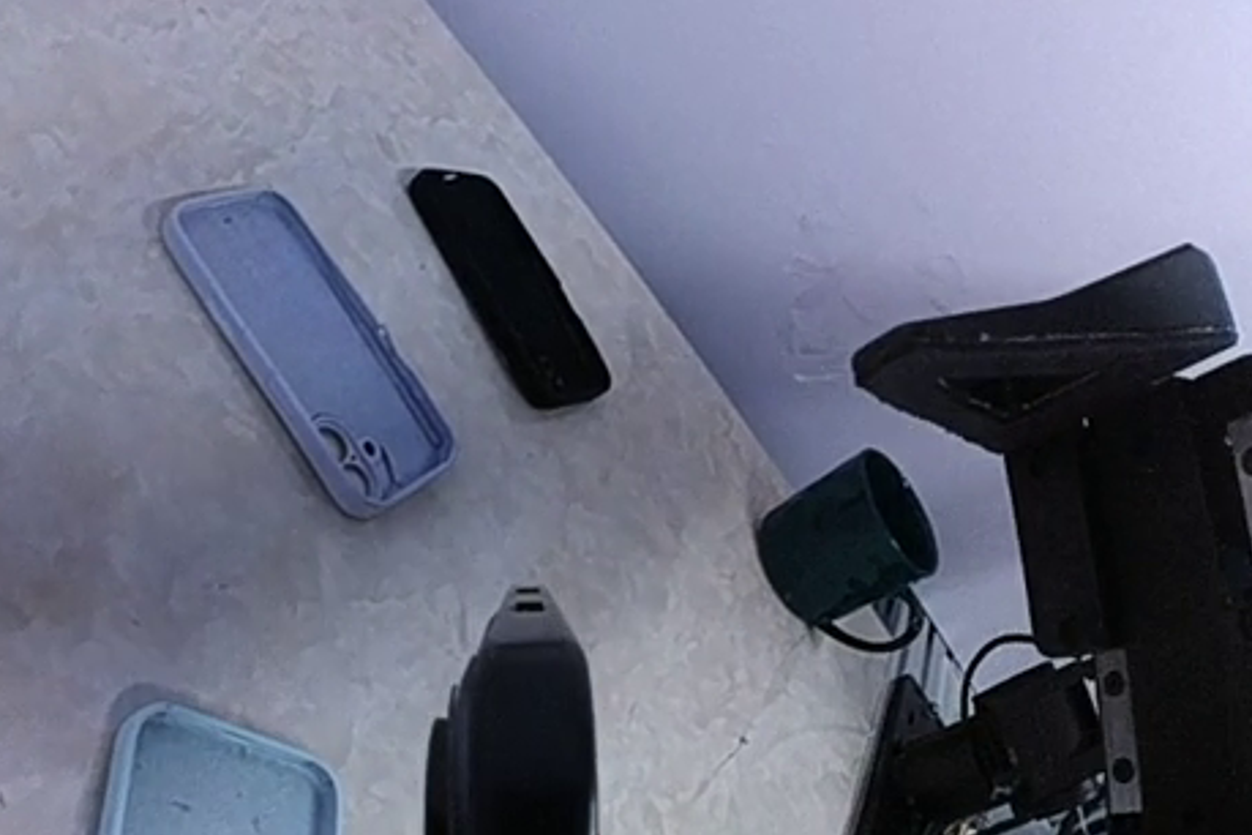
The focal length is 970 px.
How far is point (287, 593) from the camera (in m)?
0.327
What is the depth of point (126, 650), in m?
0.270
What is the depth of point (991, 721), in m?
0.508
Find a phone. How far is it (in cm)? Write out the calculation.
Location: (505, 279)
Opposite edges: (444, 171), (576, 403)
Apparent size = √((576 - 444)² + (403 - 171)²) = 267 px
True size ≈ 15.3 cm
Distance = focal length · true size / apparent size = 970 · 15.3 / 267 = 55.6 cm
